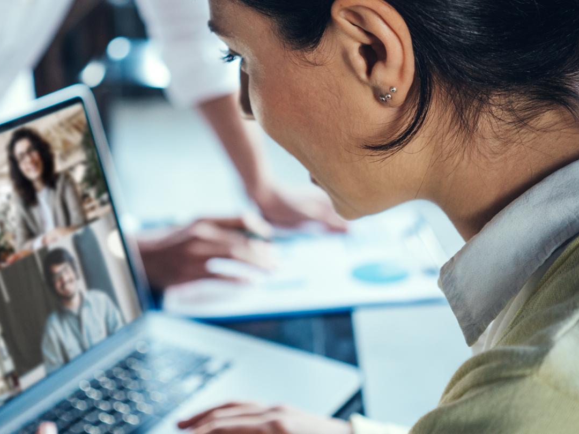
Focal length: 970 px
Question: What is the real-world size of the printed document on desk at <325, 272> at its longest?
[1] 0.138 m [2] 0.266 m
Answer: 2

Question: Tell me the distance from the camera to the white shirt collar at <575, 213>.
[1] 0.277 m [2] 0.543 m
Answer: 2

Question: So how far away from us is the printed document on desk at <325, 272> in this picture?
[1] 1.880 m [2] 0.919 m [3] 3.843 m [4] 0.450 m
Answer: 2

